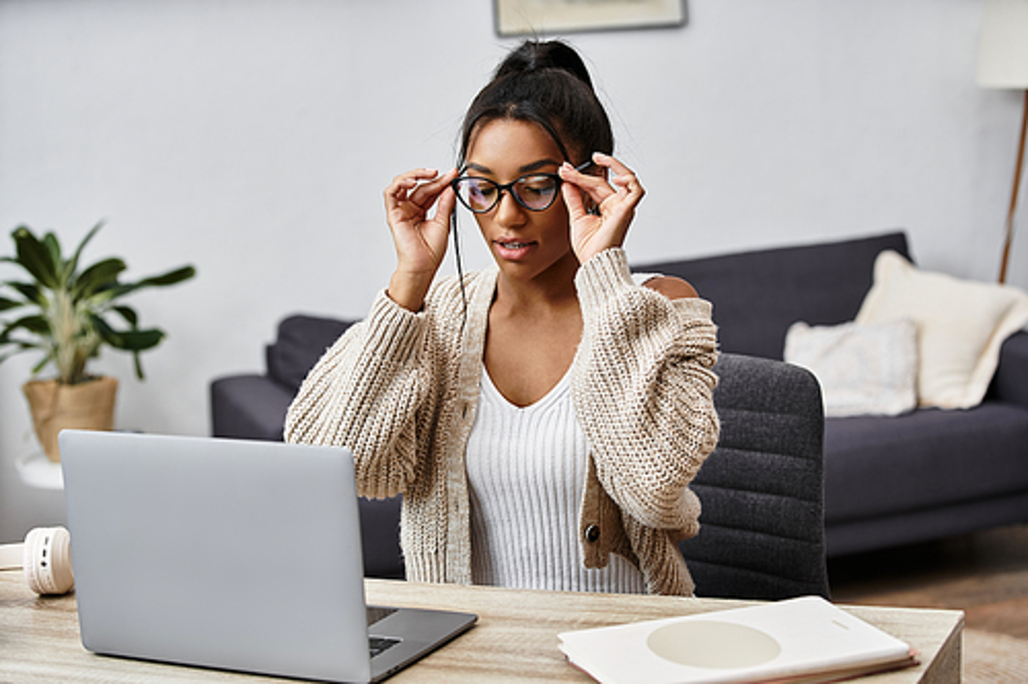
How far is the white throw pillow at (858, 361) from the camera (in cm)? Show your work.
Endpoints: (784, 359), (918, 359)
True size ~ 38.0 cm
Size in pixels = 918 - 784 = 134 px
Focal length ~ 1060 px
Depth = focal length * true size / size in pixels = 1060 * 38.0 / 134 = 300.6 cm
